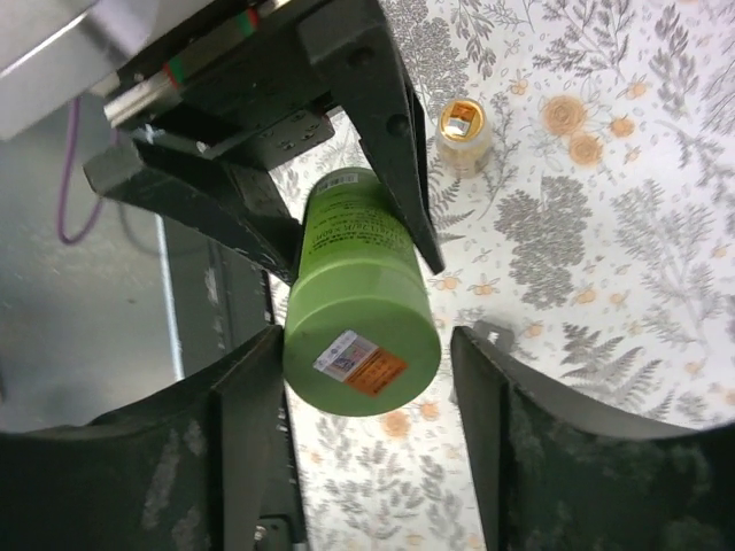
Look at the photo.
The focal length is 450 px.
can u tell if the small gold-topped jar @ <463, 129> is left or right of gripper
The lateral correction needed for the small gold-topped jar @ <463, 129> is to the right.

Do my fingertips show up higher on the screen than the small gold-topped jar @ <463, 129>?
No.

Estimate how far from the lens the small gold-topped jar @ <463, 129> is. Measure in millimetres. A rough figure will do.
The camera depth at the small gold-topped jar @ <463, 129> is 369 mm.

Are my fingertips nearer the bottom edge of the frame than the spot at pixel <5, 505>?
No.

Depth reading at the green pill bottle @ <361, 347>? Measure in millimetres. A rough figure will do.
The green pill bottle @ <361, 347> lies at roughly 137 mm from the camera.

